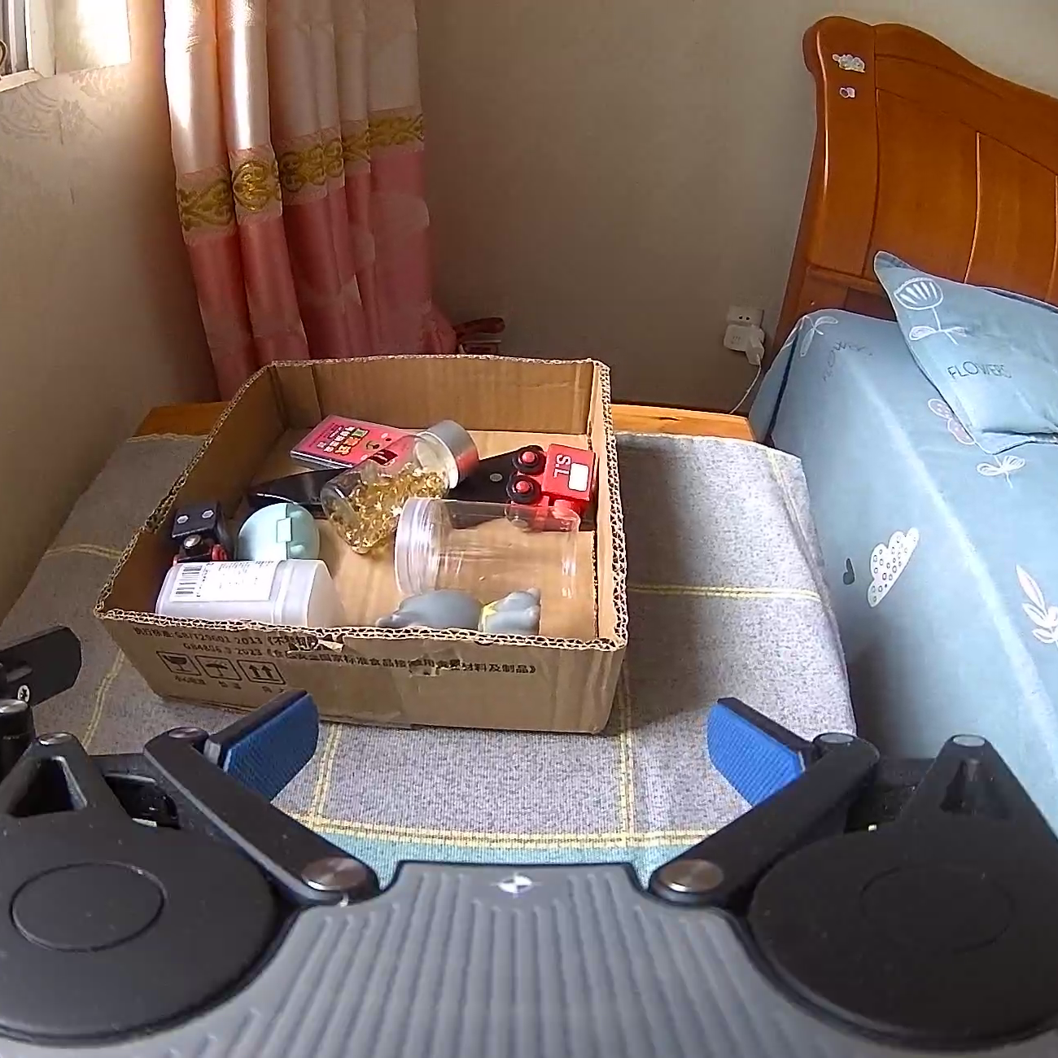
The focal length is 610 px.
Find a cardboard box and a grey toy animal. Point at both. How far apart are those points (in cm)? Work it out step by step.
Cardboard box: at (551, 681), depth ≈ 25.2 cm
Grey toy animal: at (515, 615), depth ≈ 26.7 cm
Difference in the image plane ≈ 3.1 cm
Depth difference = 26.7 - 25.2 = 1.5 cm
Straight-line distance = √(difference in the image plane² + depth difference²) = √(3.1² + 1.5²) = 3.4 cm
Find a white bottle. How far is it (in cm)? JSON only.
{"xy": [293, 589], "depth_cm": 25.6}
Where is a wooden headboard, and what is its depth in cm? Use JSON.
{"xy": [949, 167], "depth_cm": 74.6}
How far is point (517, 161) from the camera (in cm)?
99.5
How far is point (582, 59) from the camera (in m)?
0.833
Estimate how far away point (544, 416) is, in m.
0.439
